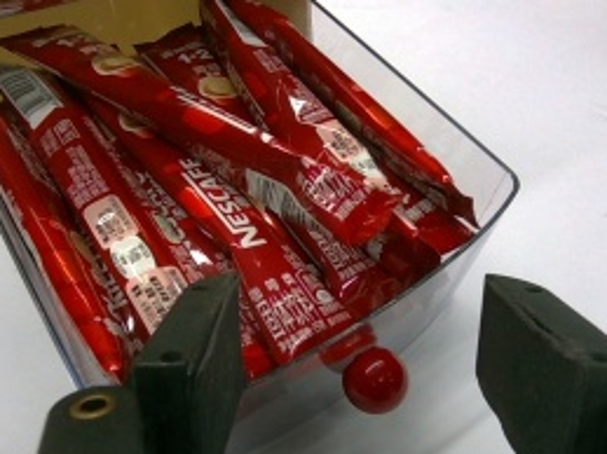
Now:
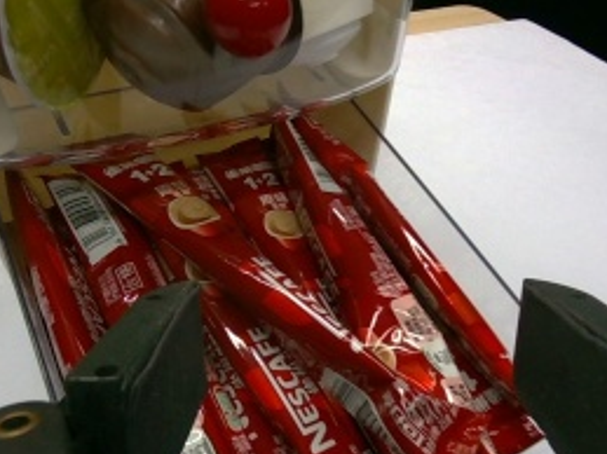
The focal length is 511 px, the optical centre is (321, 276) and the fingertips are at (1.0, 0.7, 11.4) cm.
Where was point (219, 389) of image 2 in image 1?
[156, 213]
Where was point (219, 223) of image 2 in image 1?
[139, 68]
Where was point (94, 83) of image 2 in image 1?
out of view
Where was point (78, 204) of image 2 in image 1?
[15, 80]
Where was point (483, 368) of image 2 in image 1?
[414, 176]
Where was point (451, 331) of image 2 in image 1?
[375, 146]
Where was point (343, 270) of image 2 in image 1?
[269, 107]
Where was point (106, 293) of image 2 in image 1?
[47, 148]
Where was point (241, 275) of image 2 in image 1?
[160, 103]
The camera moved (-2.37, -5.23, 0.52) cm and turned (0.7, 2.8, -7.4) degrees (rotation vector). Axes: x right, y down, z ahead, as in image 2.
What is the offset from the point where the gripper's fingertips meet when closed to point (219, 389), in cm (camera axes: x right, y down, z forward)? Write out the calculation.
Match in image 1: (156, 213)
Lens distortion: small
With the camera's turn undone = (156, 213) rotated by (-0.7, -2.8, 7.4) degrees = (138, 196)
Disparity in y = 196 − 389 = -193 px
Pixels from centre = 196 − 276 = -80 px
Depth = (focal length × move down − pixels from centre × move ahead) ÷ disparity = (511 × (-5.23) − (-80) × 0.52) ÷ (-193) = (-2672.53 − (-41.6)) ÷ (-193) = -2630.93 ÷ (-193) = 13.6 cm
Right of the camera = (x − centre x) × depth ÷ focal length = (219 − 321) × 13.6 ÷ 511 = -2.7 cm
Down from the camera = (y − centre y) × depth ÷ focal length = (389 − 276) × 13.6 ÷ 511 = 3.0 cm
From the fingertips = (right, down, depth) − fingertips = (-2.7, 3.0, 13.6) − (1.0, 0.7, 11.4) = (-3.7, 2.3, 2.2) cm
Between the fingers? no
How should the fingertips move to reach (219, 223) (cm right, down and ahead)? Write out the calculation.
Match in image 1: (139, 68)
Lens distortion: small
With the camera's turn undone = (139, 68) rotated by (-0.7, -2.8, 7.4) degrees = (140, 48)
Disparity in y = 48 − 223 = -175 px
Pixels from centre = 48 − 276 = -228 px
Depth = (focal length × move down − pixels from centre × move ahead) ÷ disparity = (511 × (-5.23) − (-228) × 0.52) ÷ (-175) = (-2672.53 − (-118.56)) ÷ (-175) = -2553.97 ÷ (-175) = 14.6 cm
Right of the camera = (x − centre x) × depth ÷ focal length = (219 − 321) × 14.6 ÷ 511 = -2.9 cm
Down from the camera = (y − centre y) × depth ÷ focal length = (223 − 276) × 14.6 ÷ 511 = -1.5 cm
From the fingertips = (right, down, depth) − fingertips = (-2.9, -1.5, 14.6) − (1.0, 0.7, 11.4) = (-3.9, -2.2, 3.2) cm
Between the fingers? no
